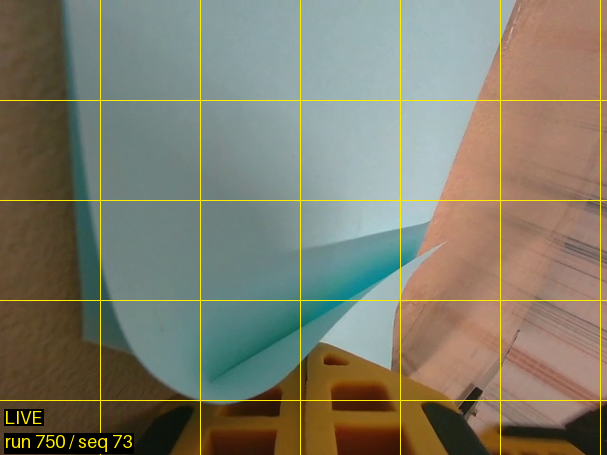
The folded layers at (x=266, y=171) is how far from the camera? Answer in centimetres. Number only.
6

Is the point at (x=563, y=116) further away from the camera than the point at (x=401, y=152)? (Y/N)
Y.

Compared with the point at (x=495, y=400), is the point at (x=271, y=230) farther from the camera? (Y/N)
N.

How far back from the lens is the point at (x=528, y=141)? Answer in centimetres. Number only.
17

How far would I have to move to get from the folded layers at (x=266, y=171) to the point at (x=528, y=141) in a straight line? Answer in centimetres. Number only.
15

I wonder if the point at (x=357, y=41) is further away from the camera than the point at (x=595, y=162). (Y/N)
N.

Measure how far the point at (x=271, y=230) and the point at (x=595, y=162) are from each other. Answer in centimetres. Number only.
46

